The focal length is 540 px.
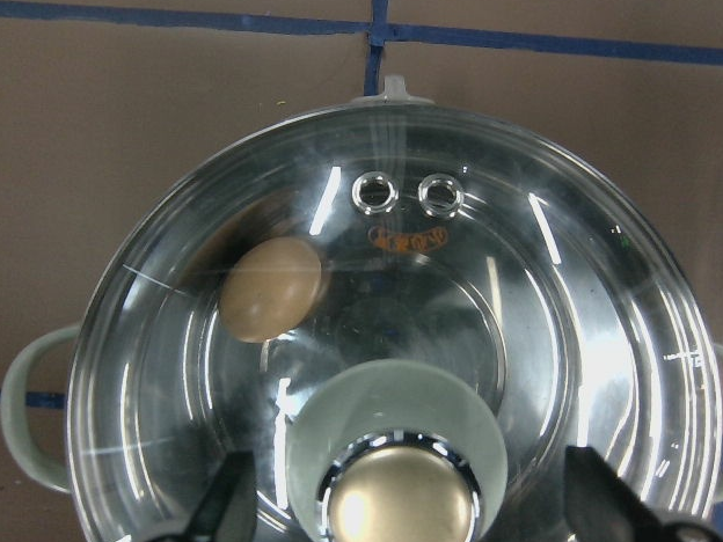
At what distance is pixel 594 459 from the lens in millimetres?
133

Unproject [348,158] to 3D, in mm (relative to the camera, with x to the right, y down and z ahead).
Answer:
(-5, -44, 210)

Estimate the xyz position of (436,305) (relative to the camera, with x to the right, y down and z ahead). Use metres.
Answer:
(0.039, 0.018, 0.281)

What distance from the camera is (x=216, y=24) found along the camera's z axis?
1.036ft

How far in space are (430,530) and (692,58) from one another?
317 mm

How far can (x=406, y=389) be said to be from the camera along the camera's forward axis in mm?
159

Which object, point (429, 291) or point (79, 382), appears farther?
point (429, 291)

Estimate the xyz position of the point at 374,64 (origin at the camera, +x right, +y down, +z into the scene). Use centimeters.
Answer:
(0.8, -12.3, 31.6)

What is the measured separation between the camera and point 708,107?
315 mm

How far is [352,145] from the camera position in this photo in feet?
0.676

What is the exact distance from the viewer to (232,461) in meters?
0.140

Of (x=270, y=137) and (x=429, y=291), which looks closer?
(x=270, y=137)

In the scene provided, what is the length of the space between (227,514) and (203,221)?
4.55 inches

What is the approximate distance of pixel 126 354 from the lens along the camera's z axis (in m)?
0.210

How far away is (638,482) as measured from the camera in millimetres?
215

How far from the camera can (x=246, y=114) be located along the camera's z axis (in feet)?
1.051

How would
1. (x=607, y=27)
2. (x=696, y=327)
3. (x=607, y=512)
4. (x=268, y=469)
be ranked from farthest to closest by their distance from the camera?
(x=607, y=27), (x=268, y=469), (x=696, y=327), (x=607, y=512)

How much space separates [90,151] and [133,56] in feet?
0.204

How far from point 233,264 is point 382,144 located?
0.088 m

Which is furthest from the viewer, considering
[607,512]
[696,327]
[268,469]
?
[268,469]

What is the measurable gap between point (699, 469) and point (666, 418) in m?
0.021

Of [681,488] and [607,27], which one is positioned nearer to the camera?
[681,488]
